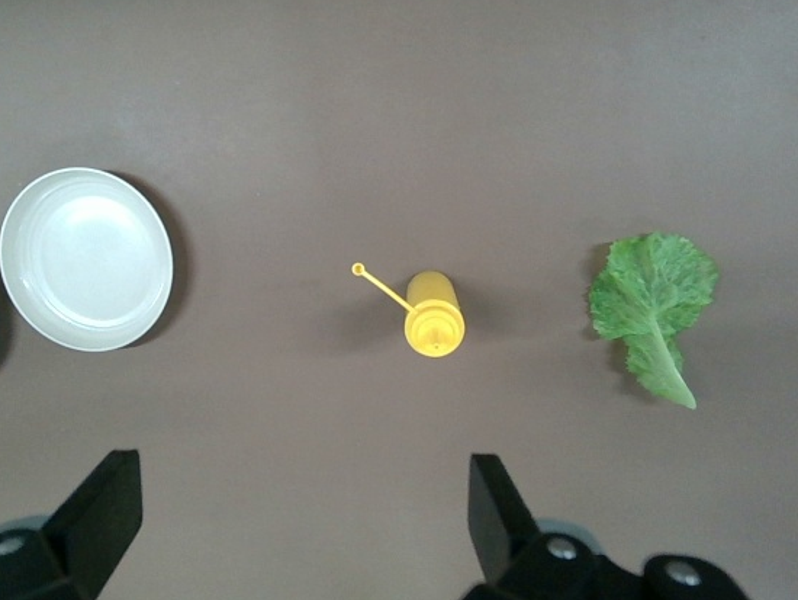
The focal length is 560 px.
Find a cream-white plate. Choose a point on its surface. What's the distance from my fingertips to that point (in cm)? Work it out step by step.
Where the fingertips would meet: at (310, 467), depth ~ 16.4 cm
Cream-white plate: at (84, 241), depth ~ 61.1 cm
Ahead = object depth - fingertip depth = 61.1 - 16.4 = 44.7 cm
Right of the fingertips ~ -27.6 cm
Down from the fingertips ~ -8.2 cm
Distance = sqrt(ahead**2 + right**2 + down**2) = sqrt(44.7**2 + (-27.6)**2 + (-8.2)**2) = 53.2 cm
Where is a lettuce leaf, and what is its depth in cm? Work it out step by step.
Position in the image: (655, 285)
Edge pixels: (637, 376), (662, 235)
Apparent size = sqrt((662 - 637)**2 + (376 - 235)**2) = 143 px
Physical size ~ 14.0 cm
Depth = focal length * physical size / apparent size = 560 * 14.0 / 143 = 54.8 cm
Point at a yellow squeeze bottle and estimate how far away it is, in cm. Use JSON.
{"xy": [435, 326], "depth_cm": 43.7}
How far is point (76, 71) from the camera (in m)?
0.59
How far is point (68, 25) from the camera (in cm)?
58.4
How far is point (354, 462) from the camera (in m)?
0.62
